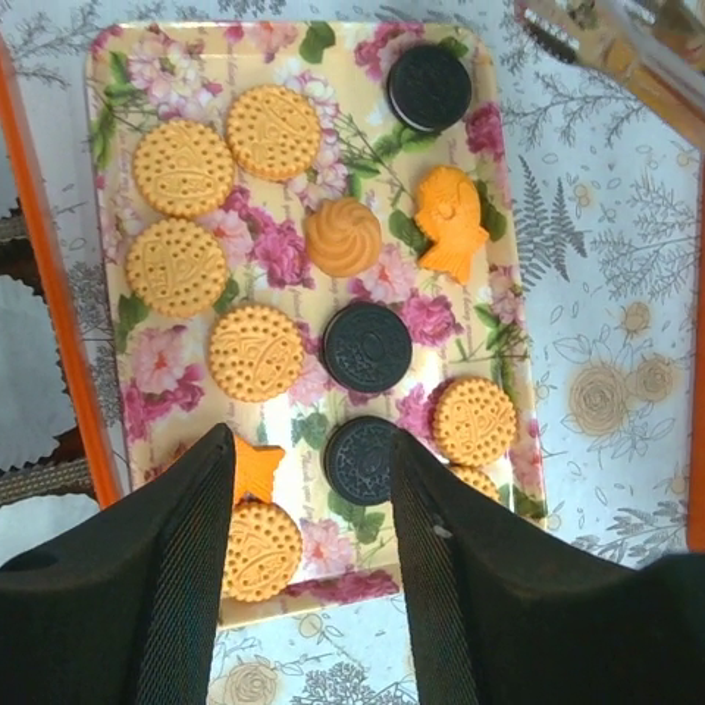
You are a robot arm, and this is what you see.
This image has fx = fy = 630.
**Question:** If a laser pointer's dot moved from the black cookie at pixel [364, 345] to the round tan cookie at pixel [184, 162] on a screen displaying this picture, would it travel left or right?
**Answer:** left

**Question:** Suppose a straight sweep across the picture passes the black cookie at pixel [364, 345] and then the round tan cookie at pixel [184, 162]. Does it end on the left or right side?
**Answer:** left

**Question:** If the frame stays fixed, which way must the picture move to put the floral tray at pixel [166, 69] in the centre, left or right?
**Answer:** right

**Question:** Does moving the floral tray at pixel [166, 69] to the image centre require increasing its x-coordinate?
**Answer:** yes

